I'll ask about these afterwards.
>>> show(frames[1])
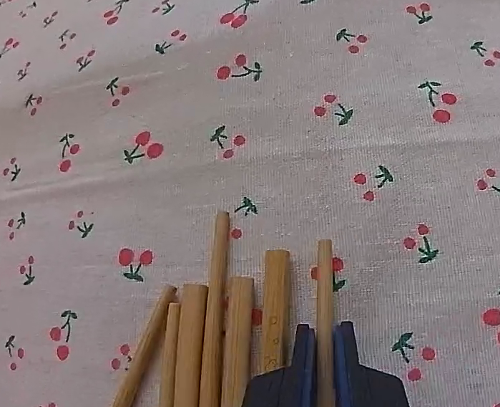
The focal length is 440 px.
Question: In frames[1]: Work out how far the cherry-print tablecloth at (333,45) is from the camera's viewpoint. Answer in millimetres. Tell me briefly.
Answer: The camera is 159 mm from the cherry-print tablecloth at (333,45).

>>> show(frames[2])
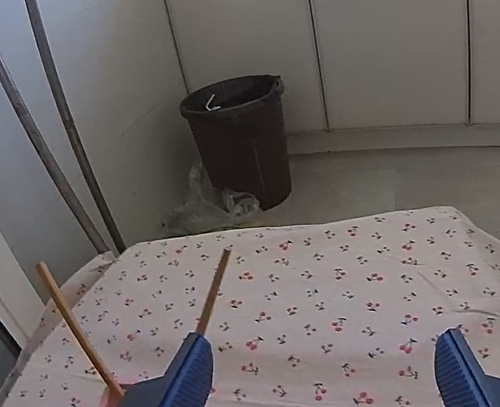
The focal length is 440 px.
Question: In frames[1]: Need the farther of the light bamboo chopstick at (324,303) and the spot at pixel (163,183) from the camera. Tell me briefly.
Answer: The spot at pixel (163,183) lies farther out.

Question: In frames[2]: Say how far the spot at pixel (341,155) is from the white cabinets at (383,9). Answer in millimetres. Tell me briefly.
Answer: About 449 mm apart.

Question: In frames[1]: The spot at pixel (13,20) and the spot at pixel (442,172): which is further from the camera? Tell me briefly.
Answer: The spot at pixel (13,20) is more distant.

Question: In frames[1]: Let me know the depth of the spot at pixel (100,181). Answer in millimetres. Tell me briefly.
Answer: The depth is 169 mm.

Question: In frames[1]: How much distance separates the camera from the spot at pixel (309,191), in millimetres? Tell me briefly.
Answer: It's about 141 mm away.

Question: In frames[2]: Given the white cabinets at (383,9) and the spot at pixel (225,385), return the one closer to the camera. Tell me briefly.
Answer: Closer: the spot at pixel (225,385)

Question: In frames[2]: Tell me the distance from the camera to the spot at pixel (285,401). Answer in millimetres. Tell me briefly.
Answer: The camera is 371 mm from the spot at pixel (285,401).

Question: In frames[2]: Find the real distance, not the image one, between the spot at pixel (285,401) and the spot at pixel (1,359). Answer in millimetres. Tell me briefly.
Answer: It comes to 397 mm.

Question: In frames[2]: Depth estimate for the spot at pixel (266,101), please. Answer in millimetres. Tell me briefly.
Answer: It's roughly 981 mm from the lens.

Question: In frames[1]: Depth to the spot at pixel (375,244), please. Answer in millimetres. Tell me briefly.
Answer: Estimated at 129 mm.

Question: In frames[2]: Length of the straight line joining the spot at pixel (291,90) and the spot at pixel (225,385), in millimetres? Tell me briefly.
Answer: Roughly 946 mm.

